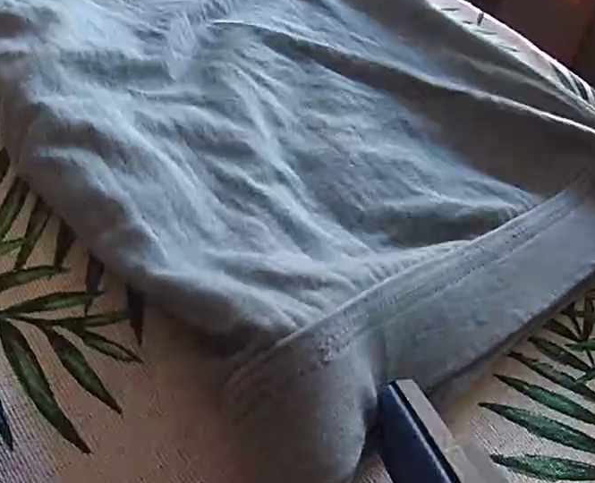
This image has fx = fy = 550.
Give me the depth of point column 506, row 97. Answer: 0.210 metres
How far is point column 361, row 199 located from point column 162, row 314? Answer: 0.066 metres
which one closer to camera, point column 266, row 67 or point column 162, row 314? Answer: point column 162, row 314
